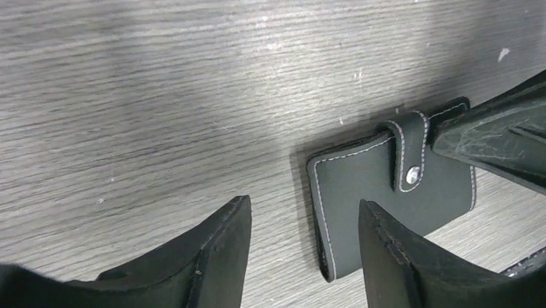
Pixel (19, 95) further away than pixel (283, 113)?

no

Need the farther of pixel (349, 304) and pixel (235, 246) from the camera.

pixel (349, 304)

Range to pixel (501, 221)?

277 mm

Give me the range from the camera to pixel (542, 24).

217 mm

